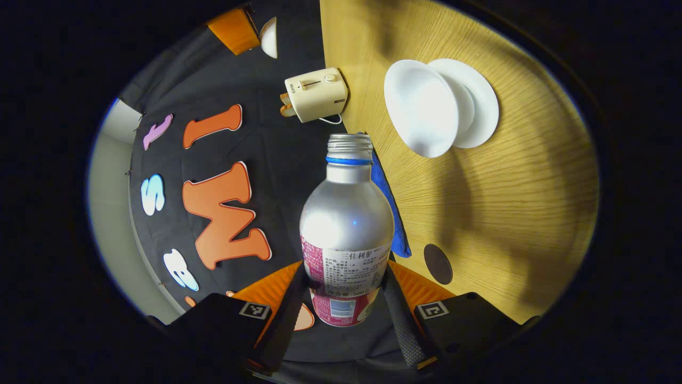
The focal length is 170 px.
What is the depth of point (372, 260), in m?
0.09
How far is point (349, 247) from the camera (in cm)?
8.5
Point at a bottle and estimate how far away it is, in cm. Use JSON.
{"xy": [347, 215], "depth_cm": 8.7}
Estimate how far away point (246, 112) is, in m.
0.49
